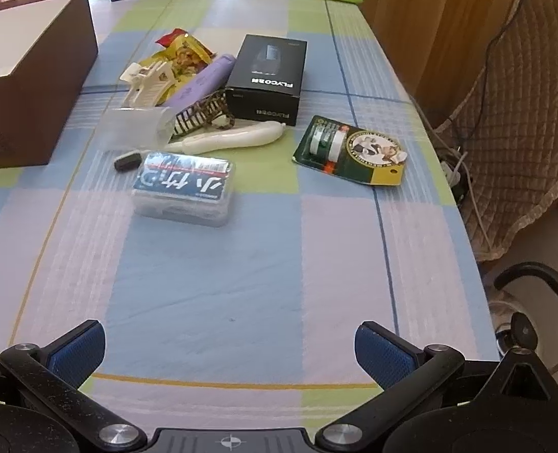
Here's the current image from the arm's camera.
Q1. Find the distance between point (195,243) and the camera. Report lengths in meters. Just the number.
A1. 0.319

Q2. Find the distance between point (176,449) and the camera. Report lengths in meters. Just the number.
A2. 0.051

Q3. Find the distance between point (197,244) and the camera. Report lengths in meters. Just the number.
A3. 0.318

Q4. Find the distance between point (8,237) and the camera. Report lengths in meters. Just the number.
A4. 0.297

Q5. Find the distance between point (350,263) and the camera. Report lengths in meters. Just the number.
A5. 0.322

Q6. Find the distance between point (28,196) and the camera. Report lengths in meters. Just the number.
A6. 0.328

